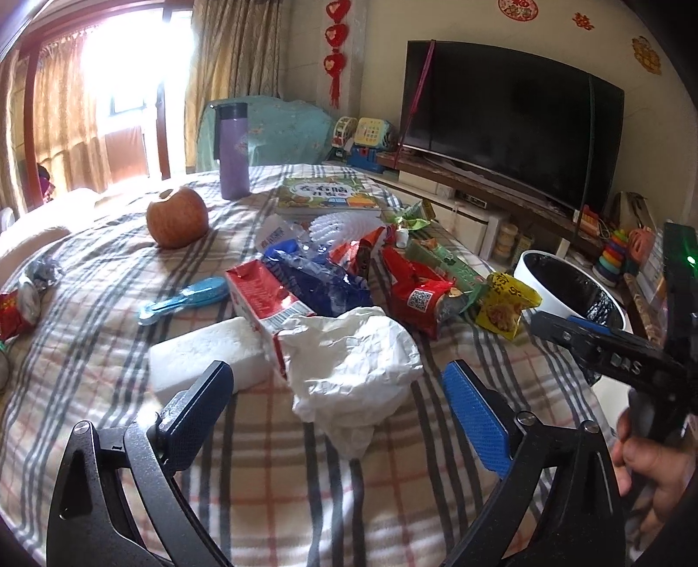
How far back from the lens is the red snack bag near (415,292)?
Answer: It's 8.0 inches away.
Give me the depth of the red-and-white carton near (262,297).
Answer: Approximately 7.3 inches.
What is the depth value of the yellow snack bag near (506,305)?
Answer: It's 8.7 inches away.
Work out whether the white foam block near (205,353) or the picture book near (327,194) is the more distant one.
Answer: The farther one is the picture book.
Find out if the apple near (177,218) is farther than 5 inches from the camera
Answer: yep
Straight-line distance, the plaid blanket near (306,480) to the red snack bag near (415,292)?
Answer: That's roughly 6.0 inches.
